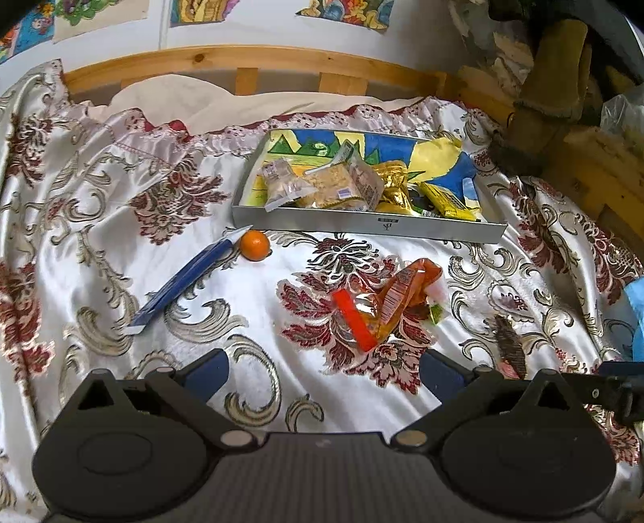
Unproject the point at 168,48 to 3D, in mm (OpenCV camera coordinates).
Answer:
(-348, -515, 446)

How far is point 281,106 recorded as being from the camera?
0.518 metres

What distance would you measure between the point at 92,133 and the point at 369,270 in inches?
19.19

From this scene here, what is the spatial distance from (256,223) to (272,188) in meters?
0.050

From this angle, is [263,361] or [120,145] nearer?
[263,361]

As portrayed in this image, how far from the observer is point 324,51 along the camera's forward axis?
20.66 inches

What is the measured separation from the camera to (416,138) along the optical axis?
0.494m

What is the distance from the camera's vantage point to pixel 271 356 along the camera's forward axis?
225 millimetres

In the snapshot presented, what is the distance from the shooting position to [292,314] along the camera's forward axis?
0.843ft

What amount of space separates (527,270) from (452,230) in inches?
5.32

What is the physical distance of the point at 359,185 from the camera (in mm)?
384

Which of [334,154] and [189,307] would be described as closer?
[189,307]

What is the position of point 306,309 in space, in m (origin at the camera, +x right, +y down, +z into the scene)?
(-0.016, 0.027, 0.265)

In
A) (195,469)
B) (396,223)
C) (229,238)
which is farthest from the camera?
(396,223)

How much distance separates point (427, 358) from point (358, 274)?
17.6 centimetres

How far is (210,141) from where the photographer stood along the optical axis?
1.569 ft

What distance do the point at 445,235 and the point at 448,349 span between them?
0.151 metres

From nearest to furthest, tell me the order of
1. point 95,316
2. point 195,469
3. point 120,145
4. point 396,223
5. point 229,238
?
1. point 195,469
2. point 95,316
3. point 229,238
4. point 396,223
5. point 120,145

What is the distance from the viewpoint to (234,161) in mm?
440

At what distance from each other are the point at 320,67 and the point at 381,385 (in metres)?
0.650

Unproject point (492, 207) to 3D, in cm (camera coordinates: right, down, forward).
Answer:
(24.2, -10.4, 37.5)

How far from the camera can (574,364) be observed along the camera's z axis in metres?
0.252

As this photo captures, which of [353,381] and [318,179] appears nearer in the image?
[353,381]
